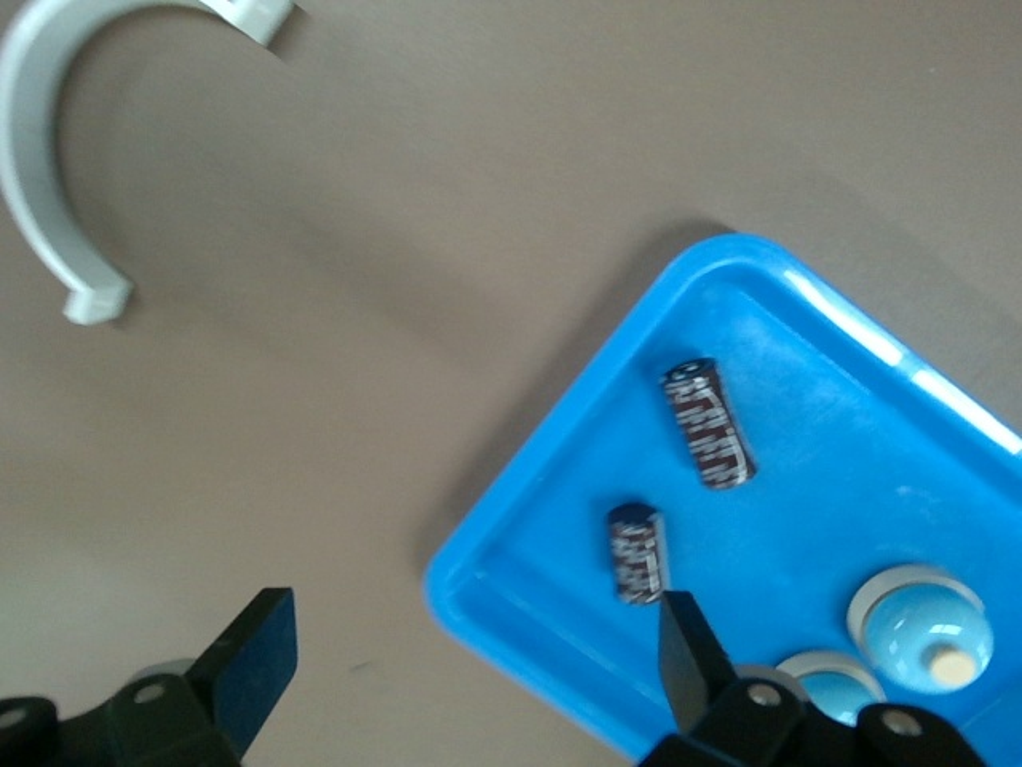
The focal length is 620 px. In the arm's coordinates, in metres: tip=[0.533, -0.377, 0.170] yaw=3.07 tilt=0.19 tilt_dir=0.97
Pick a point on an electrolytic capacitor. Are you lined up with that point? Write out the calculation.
Electrolytic capacitor: at (693, 390)
Going straight down, the gripper lands at: (529, 422)
Error right in the image ≈ 0.080 m
Error up in the image ≈ 0.027 m
Image right, in the arm's axes = (cos(yaw), sin(yaw)) = (cos(3.07), sin(3.07)) = (-0.997, 0.072)
Image up, in the arm's axes = (-sin(yaw), cos(yaw)) = (-0.072, -0.997)
Move = error right × image right + error up × image up = 0.080 × (-0.997, 0.072) + 0.027 × (-0.072, -0.997) = (-0.082, -0.021) m
Target = tip + move = (0.533, -0.377) + (-0.082, -0.021) = (0.451, -0.398) m
Length of the move = √((-0.082)² + (-0.021)²) = 0.085 m
Lined up (within 0.02 m)? 0.085 ≥ 0.02, so no
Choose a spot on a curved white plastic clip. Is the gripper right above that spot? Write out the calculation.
Curved white plastic clip: at (48, 32)
Going straight down, the gripper lands at: (529, 422)
Error right in the image ≈ -0.227 m
Error up in the image ≈ 0.195 m
Image right, in the arm's axes = (cos(yaw), sin(yaw)) = (cos(3.07), sin(3.07)) = (-0.997, 0.072)
Image up, in the arm's axes = (-sin(yaw), cos(yaw)) = (-0.072, -0.997)
Move = error right × image right + error up × image up = -0.227 × (-0.997, 0.072) + 0.195 × (-0.072, -0.997) = (0.212, -0.211) m
Target = tip + move = (0.533, -0.377) + (0.212, -0.211) = (0.745, -0.588) m
Length of the move = √(0.212² + (-0.211)²) = 0.299 m
Lined up (within 0.02 m)? 0.299 ≥ 0.02, so no
